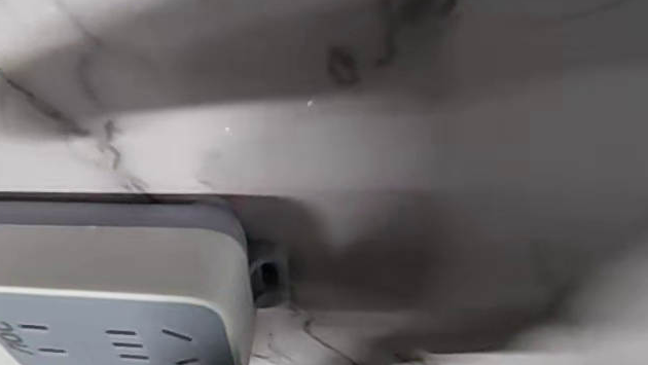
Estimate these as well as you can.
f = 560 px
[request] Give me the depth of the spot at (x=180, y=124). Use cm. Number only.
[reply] 11.4
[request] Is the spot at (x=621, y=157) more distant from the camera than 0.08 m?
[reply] Yes.
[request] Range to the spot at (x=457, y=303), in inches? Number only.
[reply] 6.2
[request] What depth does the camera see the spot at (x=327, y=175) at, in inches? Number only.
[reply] 4.9
